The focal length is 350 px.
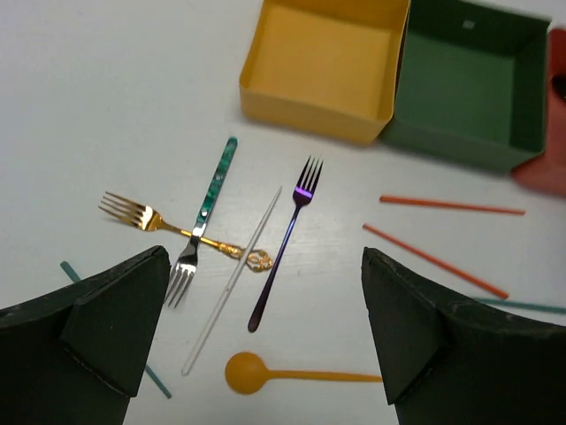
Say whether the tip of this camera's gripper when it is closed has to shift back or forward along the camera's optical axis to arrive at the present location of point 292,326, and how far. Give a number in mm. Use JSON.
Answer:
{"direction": "forward", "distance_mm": 236}

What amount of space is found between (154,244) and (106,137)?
0.152 meters

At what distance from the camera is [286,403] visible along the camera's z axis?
364mm

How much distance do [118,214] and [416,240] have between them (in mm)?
357

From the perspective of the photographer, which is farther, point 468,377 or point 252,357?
point 252,357

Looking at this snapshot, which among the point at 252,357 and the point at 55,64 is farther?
the point at 55,64

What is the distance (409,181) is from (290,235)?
0.170 meters

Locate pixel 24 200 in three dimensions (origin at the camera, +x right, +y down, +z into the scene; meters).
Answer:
(-0.295, -0.018, 0.402)

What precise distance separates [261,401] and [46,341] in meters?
0.338

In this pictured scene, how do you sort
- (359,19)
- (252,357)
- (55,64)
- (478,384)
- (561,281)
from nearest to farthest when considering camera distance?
(478,384), (252,357), (561,281), (55,64), (359,19)

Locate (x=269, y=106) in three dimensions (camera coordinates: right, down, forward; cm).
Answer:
(-0.8, -13.0, 41.3)

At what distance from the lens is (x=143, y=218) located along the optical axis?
0.403 m

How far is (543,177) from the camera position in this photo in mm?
419

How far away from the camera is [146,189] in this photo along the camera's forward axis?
1.361 feet

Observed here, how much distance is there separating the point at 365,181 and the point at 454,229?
0.124 meters

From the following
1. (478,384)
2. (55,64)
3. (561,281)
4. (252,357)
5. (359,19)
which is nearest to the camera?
(478,384)

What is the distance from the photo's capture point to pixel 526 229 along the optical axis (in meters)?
0.434

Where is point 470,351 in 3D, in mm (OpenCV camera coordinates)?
(37, 26, 65)

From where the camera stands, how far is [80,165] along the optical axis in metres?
0.417

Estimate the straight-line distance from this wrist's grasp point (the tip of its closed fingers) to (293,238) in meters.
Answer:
0.263

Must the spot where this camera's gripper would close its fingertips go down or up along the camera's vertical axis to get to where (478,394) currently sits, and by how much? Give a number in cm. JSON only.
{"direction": "down", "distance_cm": 1.7}

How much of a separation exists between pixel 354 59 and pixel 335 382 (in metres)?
0.415

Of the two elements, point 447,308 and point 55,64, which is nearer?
point 447,308

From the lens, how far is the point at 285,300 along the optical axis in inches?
15.43

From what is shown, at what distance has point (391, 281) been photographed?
4.32 inches

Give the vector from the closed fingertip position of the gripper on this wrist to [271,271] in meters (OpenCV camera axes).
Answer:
(0.000, 0.047, 0.248)

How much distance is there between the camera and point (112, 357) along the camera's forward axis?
0.328 ft
